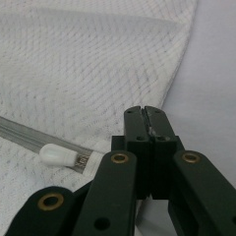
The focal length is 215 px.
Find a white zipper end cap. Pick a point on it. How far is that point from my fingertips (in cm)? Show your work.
Where the fingertips would meet: pixel (147, 130), depth ≈ 11.2 cm
White zipper end cap: pixel (55, 153), depth ≈ 11.2 cm
Forward = object depth - fingertip depth = 11.2 - 11.2 = 0.0 cm
Right of the fingertips ≈ -4.8 cm
Down from the fingertips ≈ 1.2 cm
Distance = sqrt(forward^2 + right^2 + down^2) = sqrt(0.0^2 + (-4.8)^2 + 1.2^2) = 4.9 cm
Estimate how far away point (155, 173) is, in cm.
7.9
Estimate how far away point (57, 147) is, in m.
0.12
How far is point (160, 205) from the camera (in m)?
0.10
